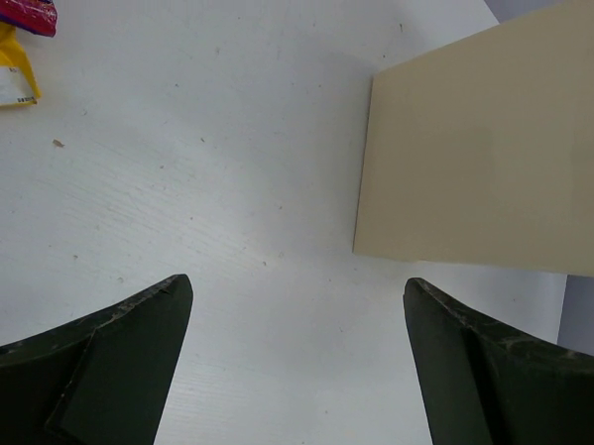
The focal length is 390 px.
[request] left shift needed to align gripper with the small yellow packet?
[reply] yes
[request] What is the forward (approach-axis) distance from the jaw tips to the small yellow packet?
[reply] around 5.9 inches
